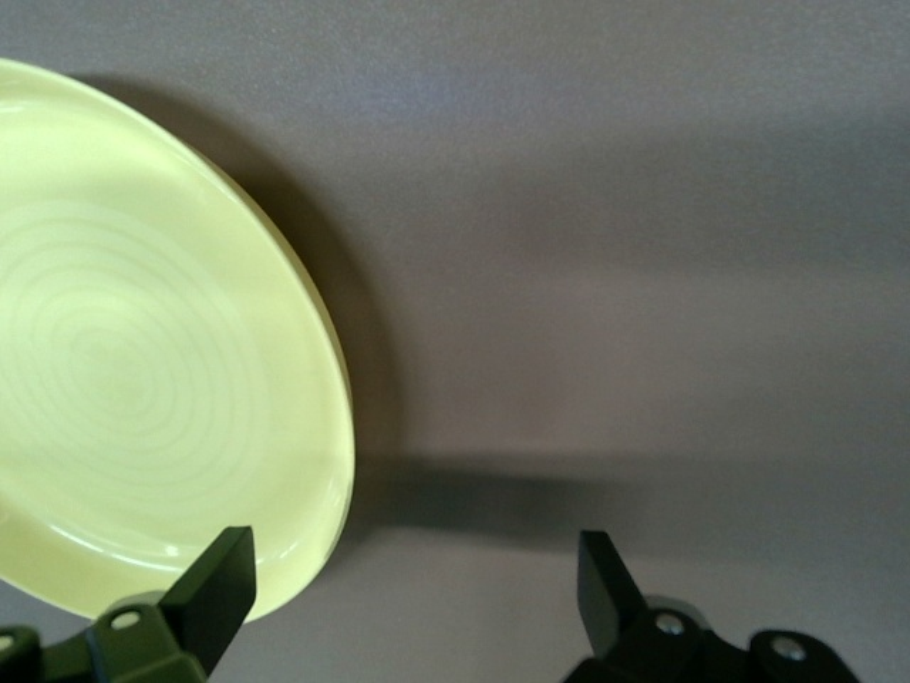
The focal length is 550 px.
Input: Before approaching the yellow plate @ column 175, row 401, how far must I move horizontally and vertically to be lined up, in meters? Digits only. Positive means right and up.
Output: [-0.079, 0.040]
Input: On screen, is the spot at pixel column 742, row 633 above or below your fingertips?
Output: below
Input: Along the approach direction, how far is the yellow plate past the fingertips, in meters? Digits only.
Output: 0.016
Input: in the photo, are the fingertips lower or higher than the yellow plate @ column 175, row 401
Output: lower
